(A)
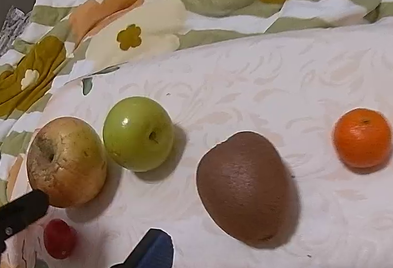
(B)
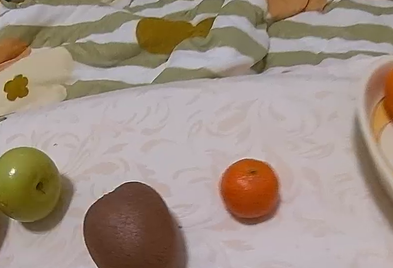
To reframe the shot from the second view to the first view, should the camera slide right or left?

left

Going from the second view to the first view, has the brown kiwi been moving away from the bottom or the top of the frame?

the bottom

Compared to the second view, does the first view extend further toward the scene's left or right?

left

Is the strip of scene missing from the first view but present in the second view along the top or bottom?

top

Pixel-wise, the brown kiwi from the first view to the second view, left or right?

left

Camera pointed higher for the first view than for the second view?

no

